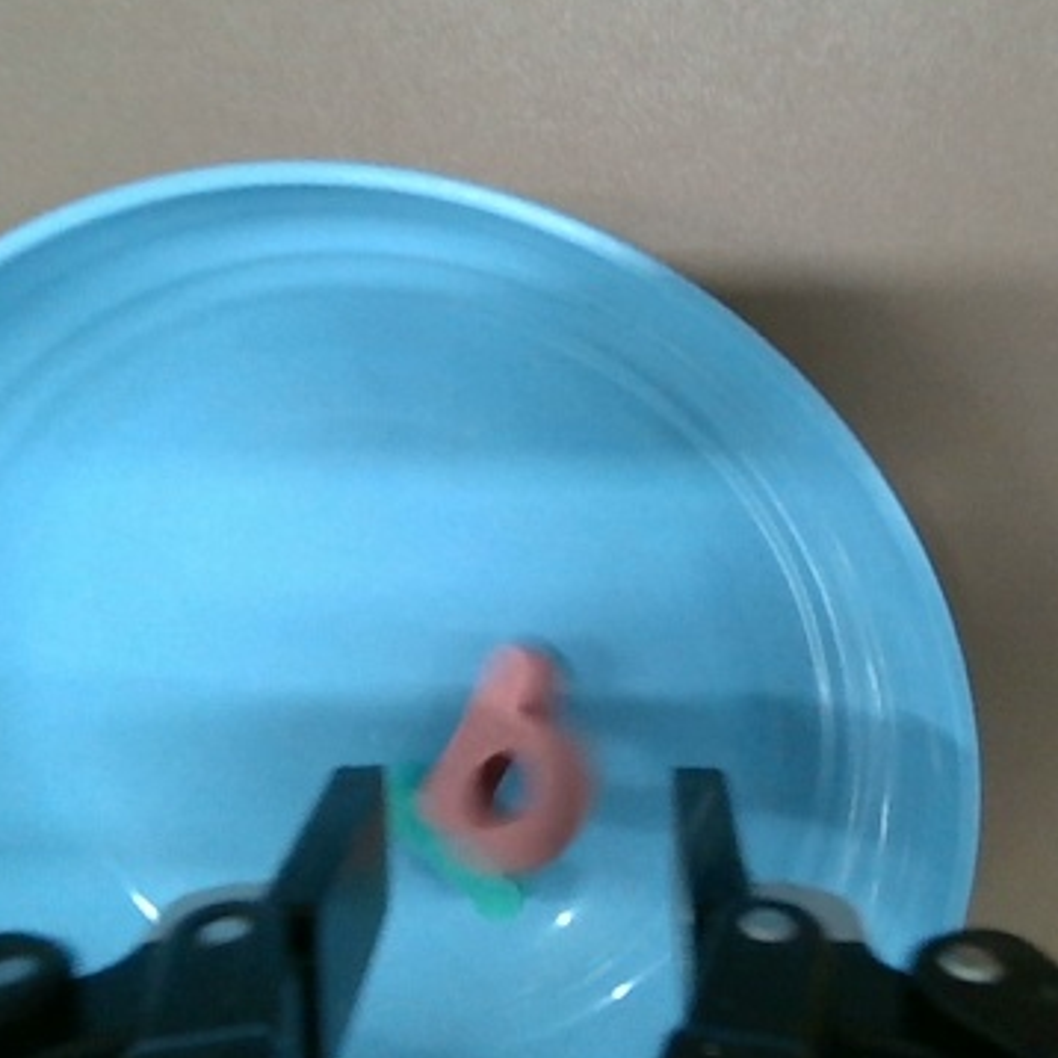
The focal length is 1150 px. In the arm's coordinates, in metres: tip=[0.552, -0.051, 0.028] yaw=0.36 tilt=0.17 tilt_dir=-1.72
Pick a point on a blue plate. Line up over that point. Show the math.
Blue plate: pixel (164, 524)
Where the gripper would land: (542, 757)
Error right in the image ~ -0.064 m
Error up in the image ~ 0.034 m
Image right, in the arm's axes = (cos(yaw), sin(yaw)) = (cos(0.36), sin(0.36)) = (0.936, 0.352)
Image up, in the arm's axes = (-sin(yaw), cos(yaw)) = (-0.352, 0.936)
Move = error right * image right + error up * image up = -0.064 * (0.936, 0.352) + 0.034 * (-0.352, 0.936) = (-0.072, 0.009) m
Target = tip + move = (0.552, -0.051) + (-0.072, 0.009) = (0.480, -0.042) m
Distance to move = sqrt((-0.072)**2 + 0.009**2) = 0.073 m
Lined up before moving (within 0.02 m)? 0.073 >= 0.02, so no
